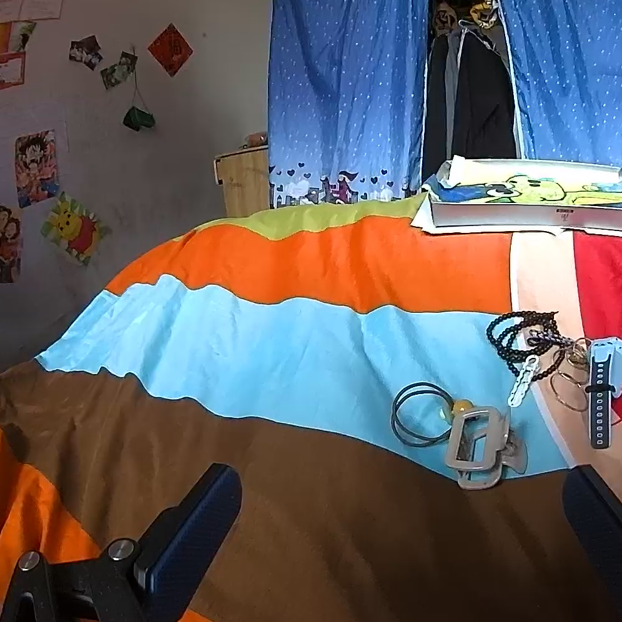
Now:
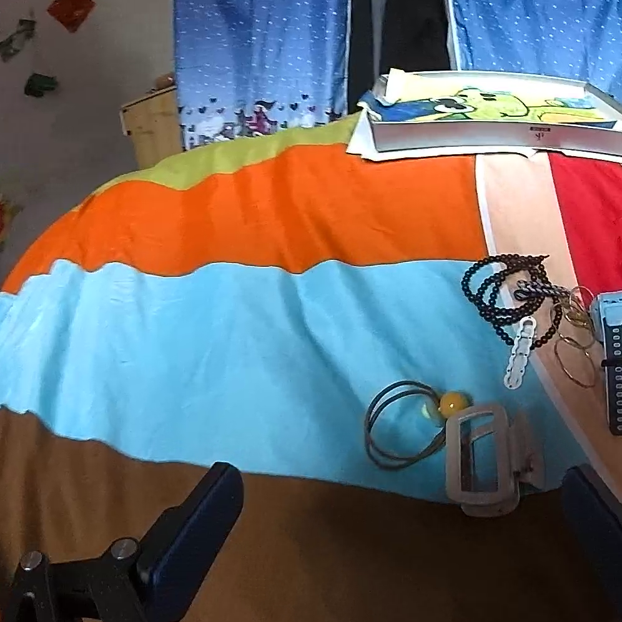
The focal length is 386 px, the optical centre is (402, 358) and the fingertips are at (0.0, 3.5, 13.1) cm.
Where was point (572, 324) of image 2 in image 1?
[571, 365]
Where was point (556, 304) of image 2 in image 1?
[561, 350]
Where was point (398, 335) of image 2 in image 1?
[431, 362]
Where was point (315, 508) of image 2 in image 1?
[349, 455]
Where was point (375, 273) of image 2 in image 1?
[421, 318]
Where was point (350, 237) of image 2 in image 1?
[405, 290]
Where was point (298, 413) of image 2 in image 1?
[348, 401]
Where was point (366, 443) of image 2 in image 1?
[392, 420]
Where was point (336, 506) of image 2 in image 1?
[365, 458]
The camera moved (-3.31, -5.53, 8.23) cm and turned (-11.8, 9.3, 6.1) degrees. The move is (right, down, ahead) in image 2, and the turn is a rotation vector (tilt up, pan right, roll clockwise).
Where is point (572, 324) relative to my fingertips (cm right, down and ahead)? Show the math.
In image 1: (571, 365)
Lens distortion: noticeable, but triangulation still works here
Corrected for the turn = (571, 365) rotated by (11.8, -9.3, -6.1) degrees = (499, 272)
Disparity in x = 499 − 572 = -73 px
Pixels from centre = 499 − 402 = 97 px
Depth = (focal length × move right − pixels from centre × move ahead) ÷ disparity = (386 × (-3.31) − 97 × 8.23) ÷ (-73) = (-1277.66 − 798.31) ÷ (-73) = -2075.97 ÷ (-73) = 28.4 cm
Right of the camera ≈ 13.5 cm
Down from the camera ≈ -2.7 cm
Offset = (right, down, depth) − fingertips = (13.5, -2.7, 28.4) − (0.0, 3.5, 13.1) = (13.5, -6.2, 15.3) cm
Would closing now pinch that exact spot? no
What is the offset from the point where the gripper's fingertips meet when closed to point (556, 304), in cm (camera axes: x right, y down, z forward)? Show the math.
In image 1: (561, 350)
Lens distortion: small
Corrected for the turn = (561, 350) rotated by (11.8, -9.3, -6.1) degrees = (489, 258)
Disparity in x = 489 − 556 = -67 px
Pixels from centre = 489 − 402 = 87 px
Depth = (focal length × move right − pixels from centre × move ahead) ÷ disparity = (386 × (-3.31) − 87 × 8.23) ÷ (-67) = (-1277.66 − 716.01) ÷ (-67) = -1993.67 ÷ (-67) = 29.8 cm
Right of the camera ≈ 12.8 cm
Down from the camera ≈ -4.5 cm
Offset = (right, down, depth) − fingertips = (12.8, -4.5, 29.8) − (0.0, 3.5, 13.1) = (12.8, -8.0, 16.7) cm
Would closing now pinch that exact spot? no
